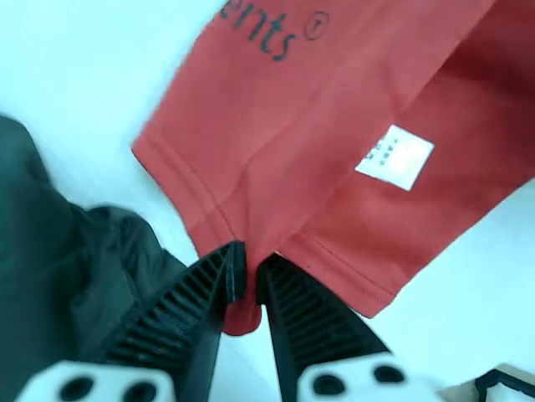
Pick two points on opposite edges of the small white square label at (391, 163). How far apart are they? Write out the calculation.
Actual span ≈ 2.8 cm
Opposite edges: (383, 181), (407, 130)
Span in the image = √((407 - 383)² + (181 - 130)²) = 56 px
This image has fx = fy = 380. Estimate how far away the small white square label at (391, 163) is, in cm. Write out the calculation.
Distance = focal length · actual span / span in the image = 380 · 2.8 / 56 = 19.0 cm
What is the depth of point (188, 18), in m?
0.184
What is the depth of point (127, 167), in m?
0.211
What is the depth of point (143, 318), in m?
0.091
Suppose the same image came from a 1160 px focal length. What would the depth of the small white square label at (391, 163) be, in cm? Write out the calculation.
Distance = focal length · actual span / span in the image = 1160 · 2.8 / 56 = 58.0 cm
